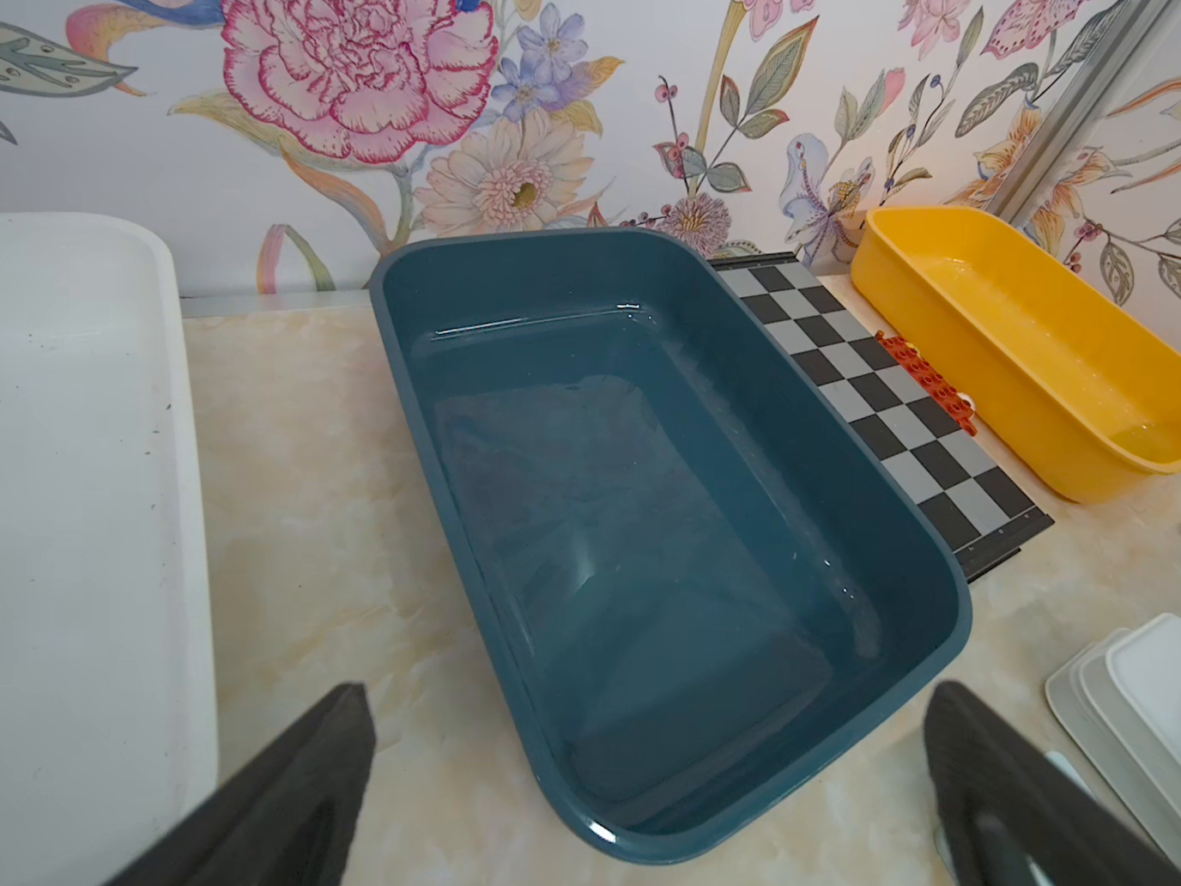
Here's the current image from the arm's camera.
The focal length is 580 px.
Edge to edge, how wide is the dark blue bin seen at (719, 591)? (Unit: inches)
14

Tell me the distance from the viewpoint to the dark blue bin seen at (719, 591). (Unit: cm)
34

